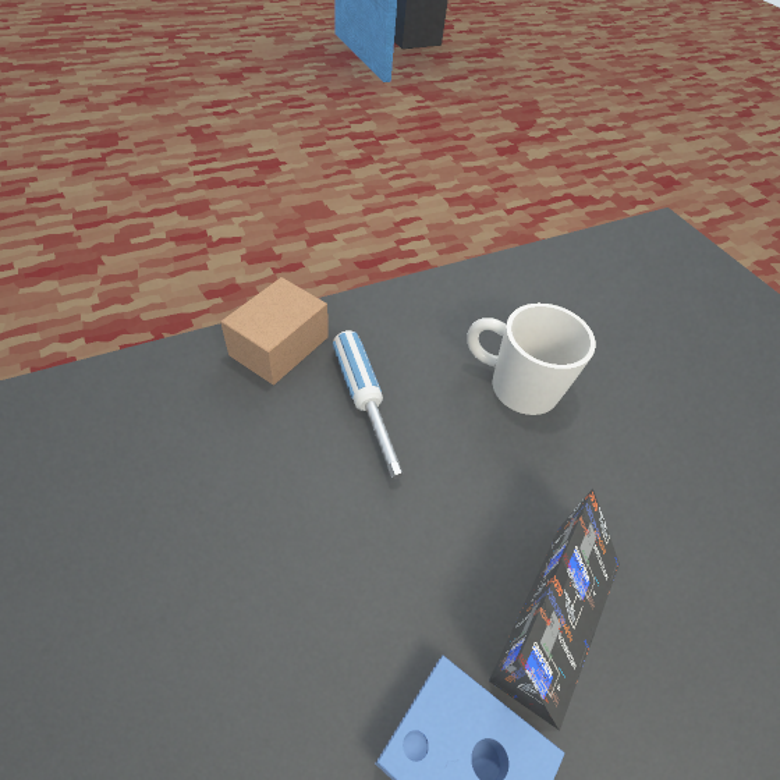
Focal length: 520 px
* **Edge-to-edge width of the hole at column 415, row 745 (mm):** 14 millimeters
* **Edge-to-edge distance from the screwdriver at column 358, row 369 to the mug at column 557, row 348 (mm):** 85 millimeters
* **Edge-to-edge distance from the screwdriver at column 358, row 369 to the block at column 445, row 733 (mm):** 123 millimeters
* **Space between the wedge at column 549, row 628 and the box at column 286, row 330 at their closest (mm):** 251 millimeters
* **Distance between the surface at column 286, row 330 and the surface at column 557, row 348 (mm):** 232 millimeters
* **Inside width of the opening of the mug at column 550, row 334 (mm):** 63 millimeters
